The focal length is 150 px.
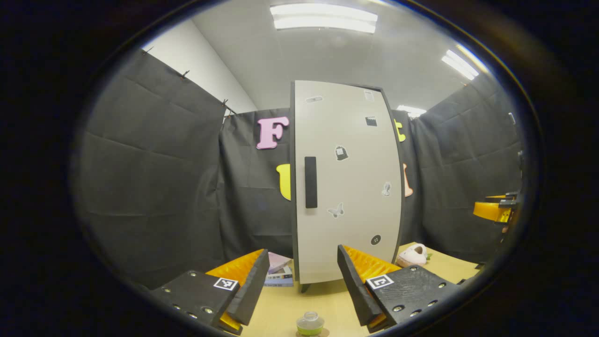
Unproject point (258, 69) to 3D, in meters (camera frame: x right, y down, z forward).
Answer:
(-0.702, -1.937, 1.949)

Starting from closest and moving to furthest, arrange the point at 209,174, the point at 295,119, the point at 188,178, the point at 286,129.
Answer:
the point at 295,119
the point at 188,178
the point at 209,174
the point at 286,129

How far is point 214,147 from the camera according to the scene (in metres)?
1.166

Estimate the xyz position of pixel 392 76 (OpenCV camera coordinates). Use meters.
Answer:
(1.562, -1.754, 1.648)

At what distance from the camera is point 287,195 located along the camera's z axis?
109.4cm

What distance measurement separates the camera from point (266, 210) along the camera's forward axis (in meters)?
1.049

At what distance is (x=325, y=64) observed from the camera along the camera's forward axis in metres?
1.812

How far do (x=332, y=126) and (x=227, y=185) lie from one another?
1.005 m

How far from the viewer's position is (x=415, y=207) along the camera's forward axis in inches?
34.14

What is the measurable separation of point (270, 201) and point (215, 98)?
1.254m

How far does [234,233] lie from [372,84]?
3126 mm

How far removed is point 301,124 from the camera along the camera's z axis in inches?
19.45

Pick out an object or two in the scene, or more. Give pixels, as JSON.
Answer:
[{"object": "coaster", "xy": [324, 333]}, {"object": "pale beige cabinet door", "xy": [348, 187]}]

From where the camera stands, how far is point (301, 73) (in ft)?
6.889

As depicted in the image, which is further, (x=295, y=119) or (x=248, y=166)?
(x=248, y=166)

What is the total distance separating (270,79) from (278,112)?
5.058 feet

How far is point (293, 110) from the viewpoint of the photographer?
509 mm

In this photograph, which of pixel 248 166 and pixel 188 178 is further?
pixel 248 166
